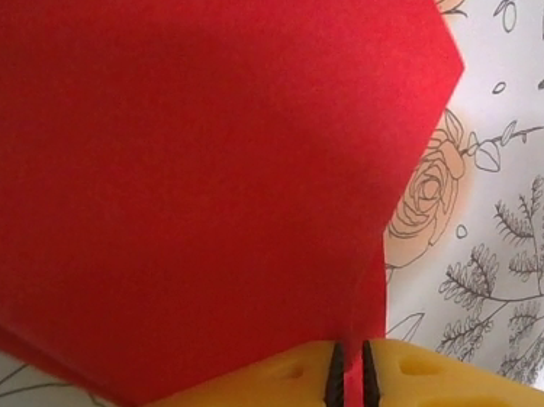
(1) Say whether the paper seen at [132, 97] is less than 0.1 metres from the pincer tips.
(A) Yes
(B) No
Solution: A
